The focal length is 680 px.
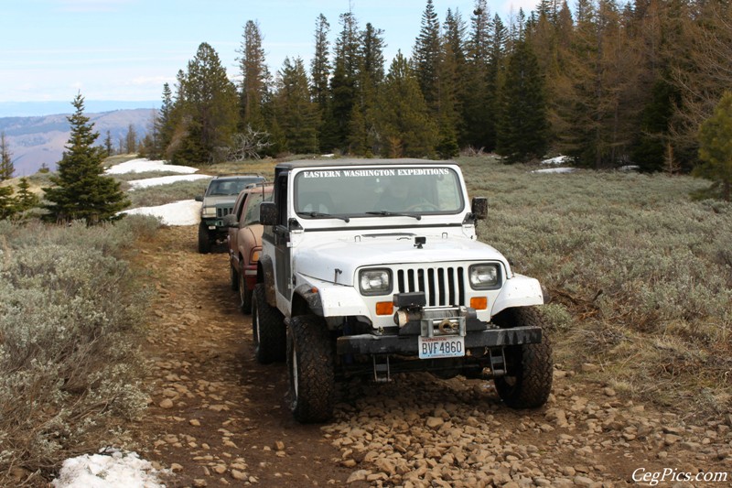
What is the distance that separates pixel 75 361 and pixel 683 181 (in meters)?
30.7

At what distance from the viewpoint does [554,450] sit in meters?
4.61

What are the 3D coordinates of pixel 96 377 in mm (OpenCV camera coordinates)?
(-1924, 954, 4875)

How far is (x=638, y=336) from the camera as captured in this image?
657 cm

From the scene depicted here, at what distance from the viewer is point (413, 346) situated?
471cm

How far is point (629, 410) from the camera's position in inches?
205

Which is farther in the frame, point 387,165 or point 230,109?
point 230,109

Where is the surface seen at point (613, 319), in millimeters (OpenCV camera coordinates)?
(2631, 798, 7258)

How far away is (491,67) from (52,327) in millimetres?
76674

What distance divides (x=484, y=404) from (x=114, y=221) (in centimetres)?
1437

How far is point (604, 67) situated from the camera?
140 ft

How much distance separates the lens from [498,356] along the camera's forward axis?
516cm

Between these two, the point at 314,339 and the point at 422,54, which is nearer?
the point at 314,339

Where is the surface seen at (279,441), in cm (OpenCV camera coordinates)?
(-61, 140, 482)

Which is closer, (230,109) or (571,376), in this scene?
(571,376)

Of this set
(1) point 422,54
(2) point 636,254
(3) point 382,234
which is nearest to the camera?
(3) point 382,234

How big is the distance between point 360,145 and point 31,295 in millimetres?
59821

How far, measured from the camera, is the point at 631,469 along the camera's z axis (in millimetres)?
4211

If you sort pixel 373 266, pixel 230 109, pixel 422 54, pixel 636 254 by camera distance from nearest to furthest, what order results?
pixel 373 266
pixel 636 254
pixel 230 109
pixel 422 54

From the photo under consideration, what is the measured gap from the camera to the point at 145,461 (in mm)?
4199

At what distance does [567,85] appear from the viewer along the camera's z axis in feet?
143

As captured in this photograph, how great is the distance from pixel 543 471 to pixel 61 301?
452 cm

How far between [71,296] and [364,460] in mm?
4033
